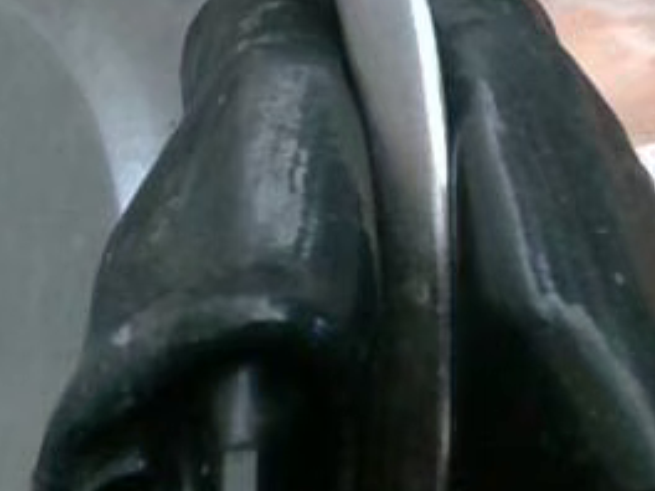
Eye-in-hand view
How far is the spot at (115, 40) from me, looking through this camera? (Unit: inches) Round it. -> 5 in
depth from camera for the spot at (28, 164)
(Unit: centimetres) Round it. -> 13 cm
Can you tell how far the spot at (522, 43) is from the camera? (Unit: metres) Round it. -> 0.07 m
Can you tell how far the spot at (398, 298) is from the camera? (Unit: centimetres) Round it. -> 6 cm
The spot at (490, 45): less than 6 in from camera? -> yes
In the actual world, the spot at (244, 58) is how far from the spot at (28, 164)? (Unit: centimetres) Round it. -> 7 cm
